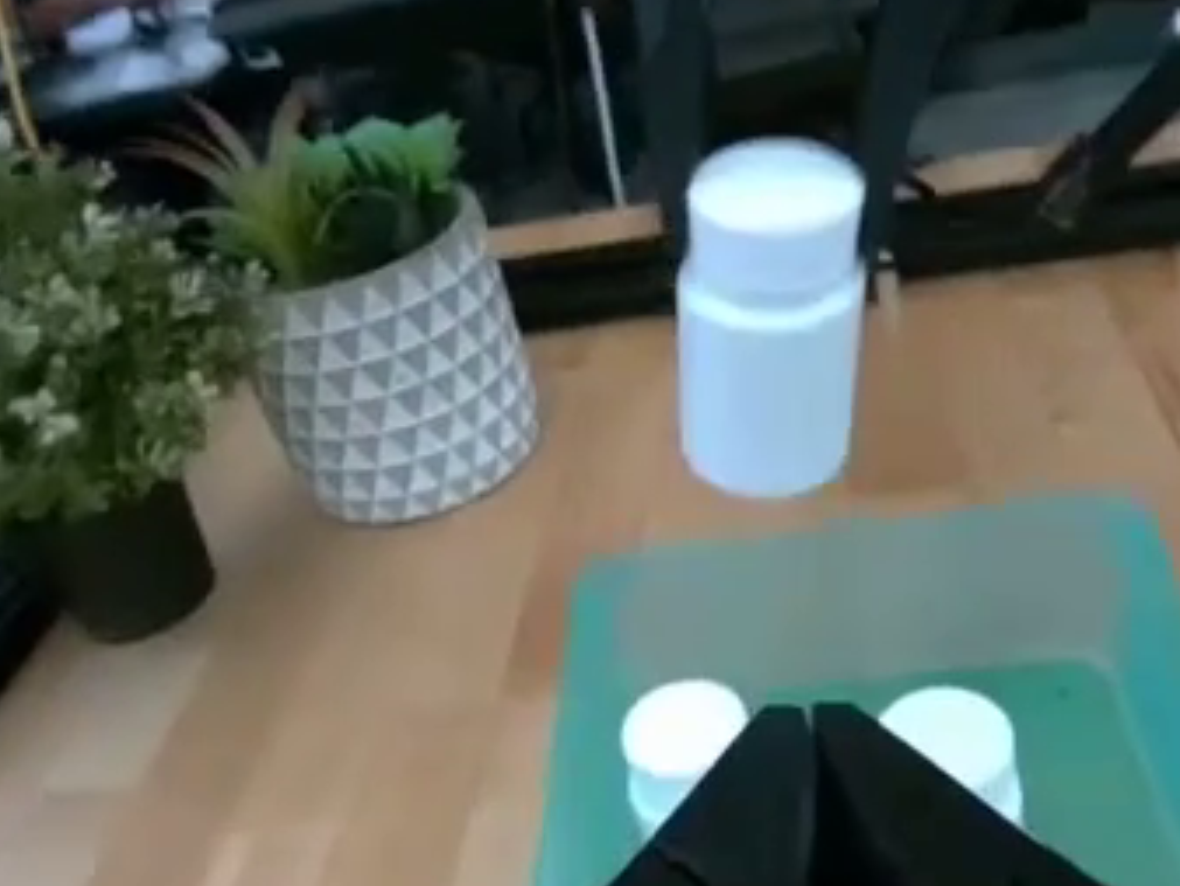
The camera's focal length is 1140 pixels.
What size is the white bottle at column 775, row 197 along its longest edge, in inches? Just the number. 3.0
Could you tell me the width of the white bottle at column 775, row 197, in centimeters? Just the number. 4.0
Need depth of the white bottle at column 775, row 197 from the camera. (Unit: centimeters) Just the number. 23.0
